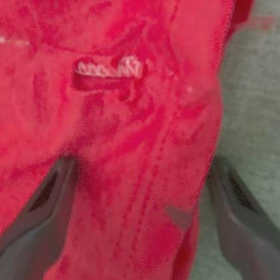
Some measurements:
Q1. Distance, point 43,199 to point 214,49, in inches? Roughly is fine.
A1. roughly 2 in

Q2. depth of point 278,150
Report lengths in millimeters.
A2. roughly 90 mm

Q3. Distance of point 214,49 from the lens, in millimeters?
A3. roughly 82 mm

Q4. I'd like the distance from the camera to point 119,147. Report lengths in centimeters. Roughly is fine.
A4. roughly 10 cm

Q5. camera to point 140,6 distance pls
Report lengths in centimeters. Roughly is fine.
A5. roughly 9 cm

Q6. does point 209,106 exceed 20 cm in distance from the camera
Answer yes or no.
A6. no

